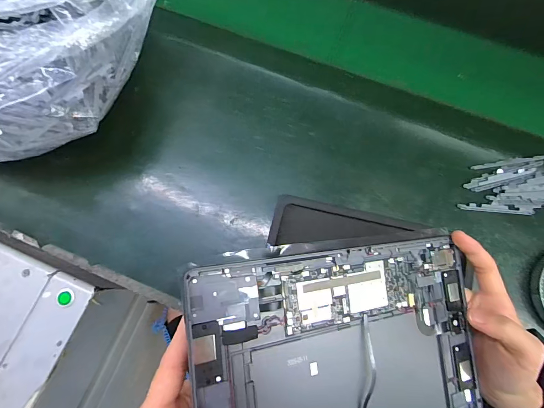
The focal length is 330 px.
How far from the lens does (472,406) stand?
0.962 feet

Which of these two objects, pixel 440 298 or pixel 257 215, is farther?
pixel 257 215

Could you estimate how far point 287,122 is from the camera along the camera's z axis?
45.5 cm

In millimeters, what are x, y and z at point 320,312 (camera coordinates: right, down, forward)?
(39, 85, 254)

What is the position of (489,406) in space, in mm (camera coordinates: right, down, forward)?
(222, 205, 316)

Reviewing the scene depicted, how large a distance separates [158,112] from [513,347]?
0.51 m

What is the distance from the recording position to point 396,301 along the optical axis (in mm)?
282

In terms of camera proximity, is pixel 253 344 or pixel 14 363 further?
pixel 14 363

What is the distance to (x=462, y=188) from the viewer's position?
417mm

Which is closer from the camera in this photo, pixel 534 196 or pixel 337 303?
pixel 337 303

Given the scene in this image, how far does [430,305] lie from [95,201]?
0.44m

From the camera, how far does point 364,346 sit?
0.872 feet

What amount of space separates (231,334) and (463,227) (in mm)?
337

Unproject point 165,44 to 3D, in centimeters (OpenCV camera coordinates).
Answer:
(-16.0, -24.3, 50.6)

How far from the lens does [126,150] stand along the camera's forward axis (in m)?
0.49

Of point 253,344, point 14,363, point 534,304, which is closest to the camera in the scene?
point 253,344

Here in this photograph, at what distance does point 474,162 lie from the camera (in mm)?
417

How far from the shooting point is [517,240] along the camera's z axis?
398 mm

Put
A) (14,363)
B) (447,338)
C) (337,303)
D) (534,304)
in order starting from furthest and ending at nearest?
(14,363), (534,304), (447,338), (337,303)

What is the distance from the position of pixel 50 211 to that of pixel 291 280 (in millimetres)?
391

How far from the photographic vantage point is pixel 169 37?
508 mm

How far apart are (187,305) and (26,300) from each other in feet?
1.25

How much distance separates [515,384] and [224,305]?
10.66 inches
